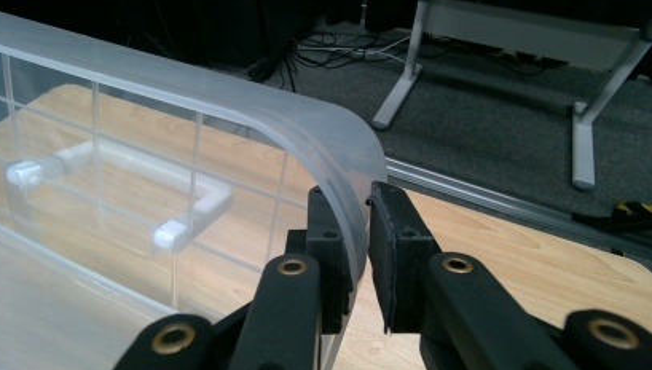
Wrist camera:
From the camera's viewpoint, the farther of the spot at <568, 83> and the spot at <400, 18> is the spot at <400, 18>.
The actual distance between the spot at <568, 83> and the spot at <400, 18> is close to 0.9 meters.
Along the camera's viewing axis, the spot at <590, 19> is 1.3 meters out.
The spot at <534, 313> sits 0.3 meters from the camera.
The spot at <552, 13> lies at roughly 1.3 meters from the camera.
